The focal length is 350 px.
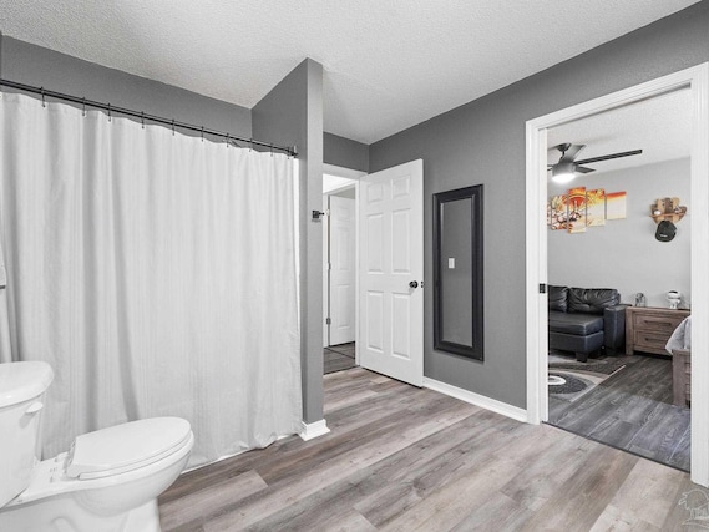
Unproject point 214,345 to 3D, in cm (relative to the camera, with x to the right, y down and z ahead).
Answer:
(-83, 47, 203)

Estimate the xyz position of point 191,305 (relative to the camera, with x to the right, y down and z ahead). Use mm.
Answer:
(-932, 227, 1958)

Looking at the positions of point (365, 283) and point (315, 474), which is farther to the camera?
point (365, 283)

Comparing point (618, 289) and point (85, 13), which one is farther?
point (618, 289)

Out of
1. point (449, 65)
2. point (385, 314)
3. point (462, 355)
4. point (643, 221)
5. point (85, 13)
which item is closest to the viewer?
point (85, 13)

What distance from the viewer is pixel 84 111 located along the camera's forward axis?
5.51 ft

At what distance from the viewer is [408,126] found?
11.3 feet

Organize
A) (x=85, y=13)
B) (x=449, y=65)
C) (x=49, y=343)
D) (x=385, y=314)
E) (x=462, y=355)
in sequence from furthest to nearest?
(x=385, y=314)
(x=462, y=355)
(x=449, y=65)
(x=85, y=13)
(x=49, y=343)

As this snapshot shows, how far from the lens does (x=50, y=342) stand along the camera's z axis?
157 centimetres

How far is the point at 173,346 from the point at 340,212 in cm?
344

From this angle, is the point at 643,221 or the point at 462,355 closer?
the point at 462,355

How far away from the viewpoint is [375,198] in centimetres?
368

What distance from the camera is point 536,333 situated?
248cm

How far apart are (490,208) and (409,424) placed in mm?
1760

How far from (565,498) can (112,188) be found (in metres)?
2.72

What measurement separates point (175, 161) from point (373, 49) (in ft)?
4.65

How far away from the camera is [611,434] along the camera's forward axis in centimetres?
232

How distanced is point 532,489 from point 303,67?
2.84 metres

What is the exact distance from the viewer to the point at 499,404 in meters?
2.70

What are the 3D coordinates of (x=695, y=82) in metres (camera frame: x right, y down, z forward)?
(1.75, -0.94, 1.80)

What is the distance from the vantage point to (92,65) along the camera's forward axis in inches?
91.0

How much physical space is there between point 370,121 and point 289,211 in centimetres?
154

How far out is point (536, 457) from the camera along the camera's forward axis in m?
2.05
